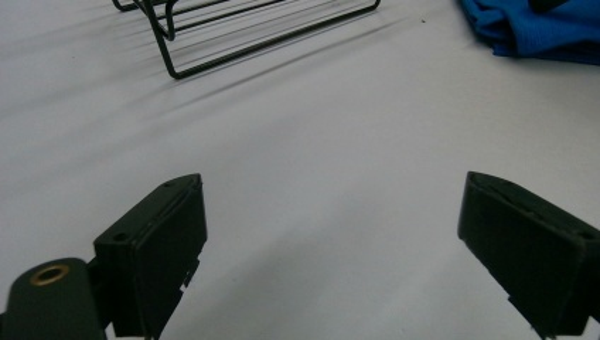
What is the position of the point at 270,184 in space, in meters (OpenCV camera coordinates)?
(-0.014, 0.008, 0.159)

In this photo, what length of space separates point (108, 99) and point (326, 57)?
0.15 m

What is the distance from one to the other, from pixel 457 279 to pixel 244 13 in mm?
251

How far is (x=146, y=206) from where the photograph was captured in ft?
0.24

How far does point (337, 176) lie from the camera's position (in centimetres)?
16.5

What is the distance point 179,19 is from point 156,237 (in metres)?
0.24

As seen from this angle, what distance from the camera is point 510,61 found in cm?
24.4

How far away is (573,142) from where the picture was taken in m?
0.19

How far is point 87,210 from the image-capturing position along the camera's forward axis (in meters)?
0.14

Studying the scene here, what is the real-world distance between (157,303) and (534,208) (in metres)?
0.09

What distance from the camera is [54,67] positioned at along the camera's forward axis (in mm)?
204

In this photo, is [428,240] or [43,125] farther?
[43,125]

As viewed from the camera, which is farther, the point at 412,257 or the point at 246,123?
the point at 246,123

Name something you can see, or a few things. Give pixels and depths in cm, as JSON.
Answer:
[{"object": "cloth", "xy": [538, 29], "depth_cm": 23.6}]

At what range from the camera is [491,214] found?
79 millimetres

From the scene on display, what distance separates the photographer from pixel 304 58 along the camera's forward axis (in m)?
0.23

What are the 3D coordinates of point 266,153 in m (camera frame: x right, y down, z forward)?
(-0.018, -0.009, 0.171)

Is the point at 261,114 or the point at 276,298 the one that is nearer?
the point at 276,298
